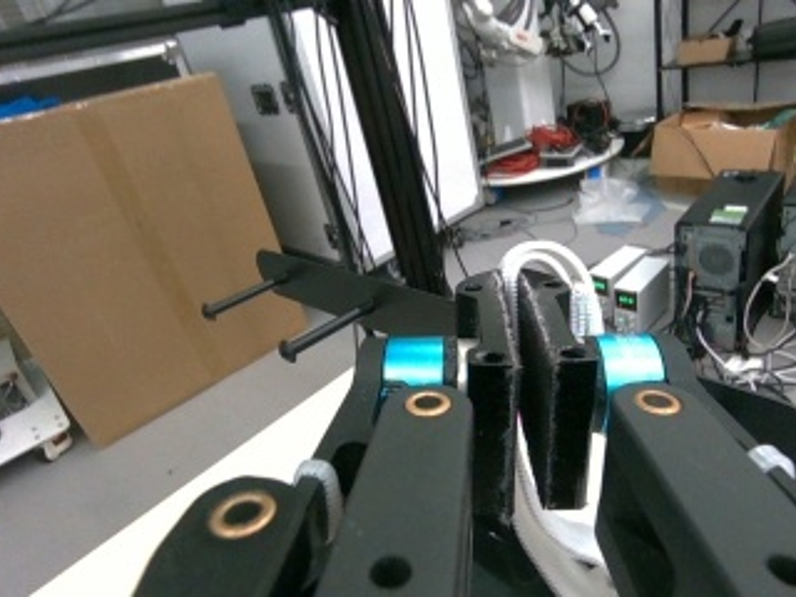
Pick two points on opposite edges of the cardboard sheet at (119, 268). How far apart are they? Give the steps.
True span ≈ 89.7 cm
Edges: (60, 107), (170, 405)
Span in the image = sqrt((170 - 60)^2 + (405 - 107)^2) = 318 px
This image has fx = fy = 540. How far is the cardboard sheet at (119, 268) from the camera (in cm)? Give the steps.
Distance from the camera = focal length * true span / span in the image = 540 * 89.7 / 318 = 152.3 cm
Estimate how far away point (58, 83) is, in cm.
153.8
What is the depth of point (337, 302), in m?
0.234
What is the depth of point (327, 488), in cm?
6.3
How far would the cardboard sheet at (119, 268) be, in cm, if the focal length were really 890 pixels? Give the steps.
Distance from the camera = focal length * true span / span in the image = 890 * 89.7 / 318 = 251.0 cm
